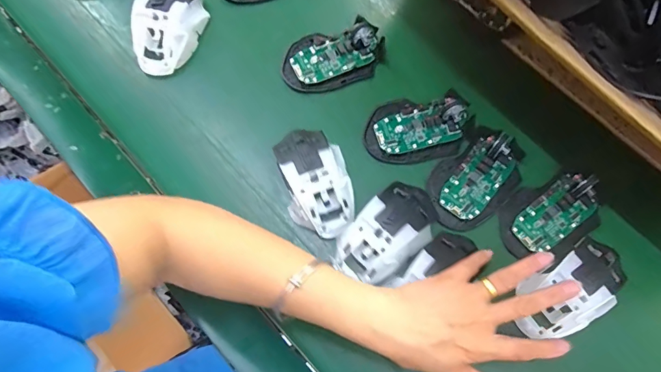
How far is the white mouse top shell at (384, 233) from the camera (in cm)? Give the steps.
Endpoints: (345, 274), (426, 193)
True size ≈ 10.9 cm
Apparent size = √((426 − 345)² + (274 − 193)²) = 115 px
Focal length ≈ 410 px
Depth = focal length × true size ÷ apparent size = 410 × 10.9 ÷ 115 = 38.9 cm
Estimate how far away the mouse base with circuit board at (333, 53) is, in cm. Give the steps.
Endpoints: (283, 79), (384, 38)
True size ≈ 12.1 cm
Apparent size = √((384 − 283)² + (79 − 38)²) = 109 px
Depth = focal length × true size ÷ apparent size = 410 × 12.1 ÷ 109 = 45.5 cm
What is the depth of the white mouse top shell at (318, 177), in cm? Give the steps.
Endpoints: (302, 129), (331, 239)
True size ≈ 11.3 cm
Apparent size = √((331 − 302)² + (239 − 129)²) = 114 px
Depth = focal length × true size ÷ apparent size = 410 × 11.3 ÷ 114 = 40.6 cm
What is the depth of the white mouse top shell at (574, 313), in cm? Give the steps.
Endpoints: (519, 330), (619, 257)
True size ≈ 11.4 cm
Apparent size = √((619 − 519)² + (330 − 257)²) = 124 px
Depth = focal length × true size ÷ apparent size = 410 × 11.4 ÷ 124 = 37.7 cm
